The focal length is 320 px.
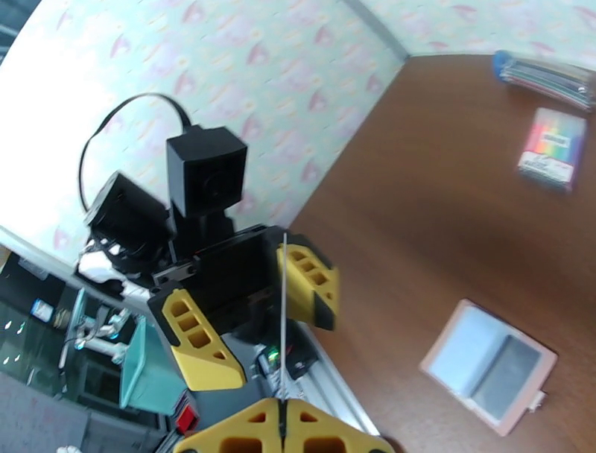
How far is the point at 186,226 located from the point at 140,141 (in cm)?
51.9

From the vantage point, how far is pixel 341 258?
57.4 cm

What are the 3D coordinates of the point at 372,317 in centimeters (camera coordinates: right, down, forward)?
(12.1, 10.4, 45.8)

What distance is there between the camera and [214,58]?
1.984 feet

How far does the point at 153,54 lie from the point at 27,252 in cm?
58.0

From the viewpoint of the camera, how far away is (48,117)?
500mm

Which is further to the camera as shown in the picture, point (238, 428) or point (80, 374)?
point (80, 374)

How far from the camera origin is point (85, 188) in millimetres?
611

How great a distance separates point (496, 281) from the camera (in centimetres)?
32.6

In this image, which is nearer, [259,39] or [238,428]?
[238,428]

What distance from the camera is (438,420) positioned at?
11.83 inches

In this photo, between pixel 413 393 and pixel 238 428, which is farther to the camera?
pixel 413 393

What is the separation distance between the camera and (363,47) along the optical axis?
701mm

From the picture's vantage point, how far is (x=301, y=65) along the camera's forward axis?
680 mm

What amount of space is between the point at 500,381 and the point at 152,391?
77.7cm

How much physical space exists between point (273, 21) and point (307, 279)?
0.704 metres

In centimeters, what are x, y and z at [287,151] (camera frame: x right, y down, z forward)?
(-1.1, -24.1, 76.2)

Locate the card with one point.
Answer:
[284, 321]
